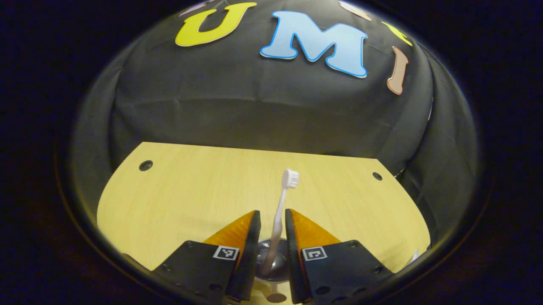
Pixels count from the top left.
Is pixel column 345, row 244 nearer than 4 centimeters to the camera or not? Reply YES or NO.
NO.

Quick one: pixel column 332, row 228 nearer the lens than pixel column 335, row 60? Reply YES or NO.
YES.

What's the camera depth reading for pixel column 362, row 191 in cm?
39.8 centimeters.

Is pixel column 370, row 114 further away from the camera than pixel column 350, row 77? Reply YES or NO.
YES.

